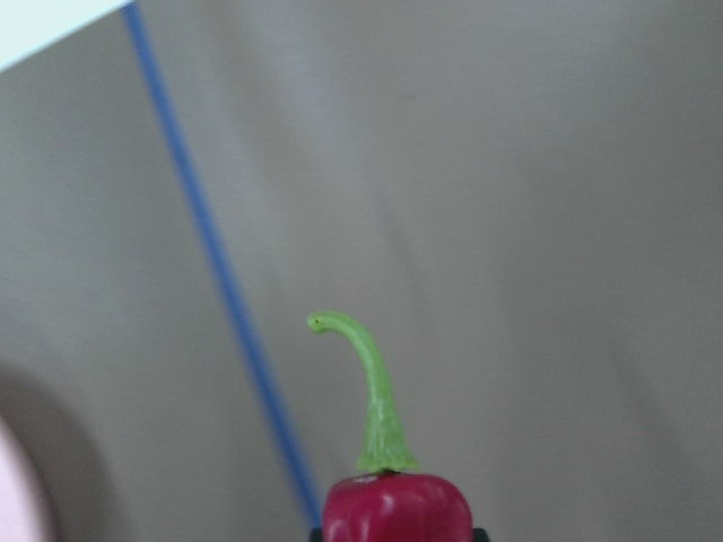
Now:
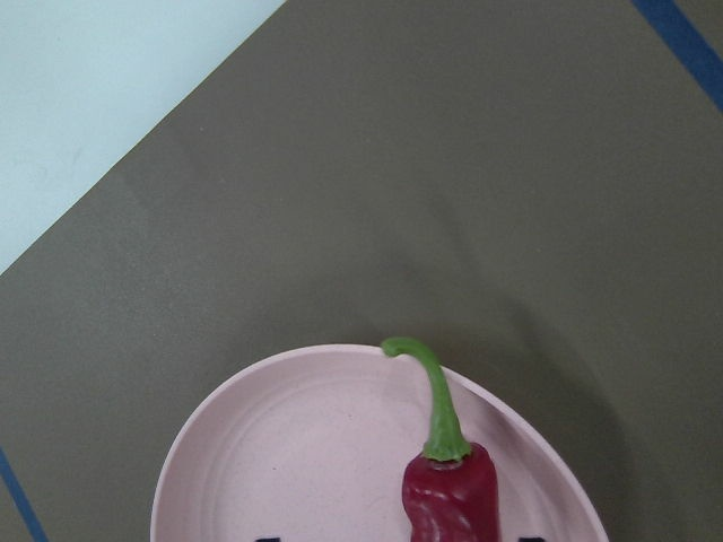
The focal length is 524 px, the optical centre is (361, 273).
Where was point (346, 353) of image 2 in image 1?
out of view
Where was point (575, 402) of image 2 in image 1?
[70, 439]
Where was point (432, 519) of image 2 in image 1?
out of view
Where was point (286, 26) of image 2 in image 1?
out of view
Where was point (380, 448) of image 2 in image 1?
out of view
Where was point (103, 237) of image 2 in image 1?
out of view
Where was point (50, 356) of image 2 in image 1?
out of view
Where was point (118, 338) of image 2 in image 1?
out of view
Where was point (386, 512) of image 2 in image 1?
out of view
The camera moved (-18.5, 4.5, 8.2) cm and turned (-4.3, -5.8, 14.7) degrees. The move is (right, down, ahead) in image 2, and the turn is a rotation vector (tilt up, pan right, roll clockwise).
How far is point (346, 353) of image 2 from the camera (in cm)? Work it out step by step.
In image 1: out of view, so can't triangulate
Estimated depth ≈ 21.5 cm
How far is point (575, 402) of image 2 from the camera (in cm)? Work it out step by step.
In image 1: (70, 439)
Lens distortion: small
Corrected for the turn = (70, 439) rotated by (4.3, 5.8, -14.7) degrees = (184, 448)
Parallax in x = 184 − 575 = -391 px
Pixels from centre = 184 − 361 = -177 px
Depth = (focal length × move right − pixels from centre × move ahead) / parallax = (524 × (-18.5) − (-177) × 8.2) / (-391) = (-9694 − (-1451.4)) / (-391) = -8242.6 / (-391) = 21.1 cm
